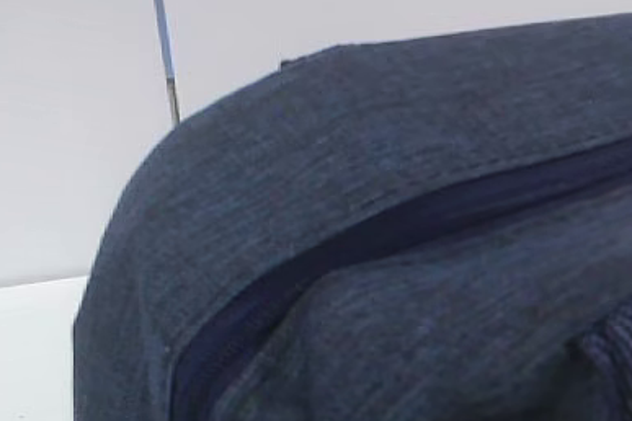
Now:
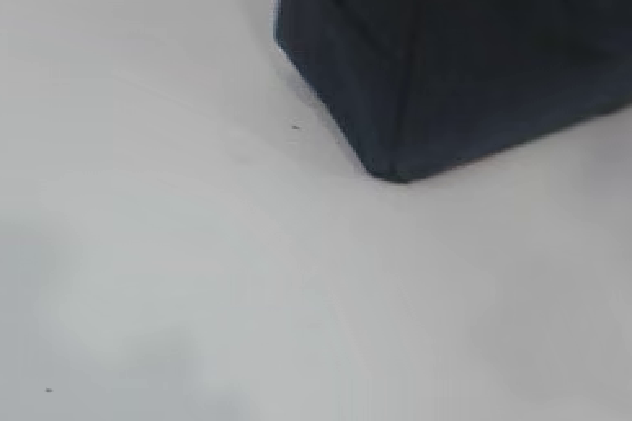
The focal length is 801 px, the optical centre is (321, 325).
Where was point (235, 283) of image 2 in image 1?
out of view
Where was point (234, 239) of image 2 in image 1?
out of view
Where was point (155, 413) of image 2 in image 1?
out of view
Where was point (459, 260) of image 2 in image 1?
out of view
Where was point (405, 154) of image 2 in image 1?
out of view
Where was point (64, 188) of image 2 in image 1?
out of view
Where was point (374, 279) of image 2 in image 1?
out of view
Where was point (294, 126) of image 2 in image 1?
out of view
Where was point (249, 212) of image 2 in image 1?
out of view
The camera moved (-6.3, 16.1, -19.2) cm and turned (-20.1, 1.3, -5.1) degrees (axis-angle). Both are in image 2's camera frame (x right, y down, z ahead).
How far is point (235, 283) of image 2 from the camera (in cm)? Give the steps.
Same point in image 1: out of view, so can't triangulate
Estimated depth ~ 39.7 cm
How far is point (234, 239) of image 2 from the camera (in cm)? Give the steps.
Same point in image 1: out of view, so can't triangulate
Estimated depth ~ 41.1 cm
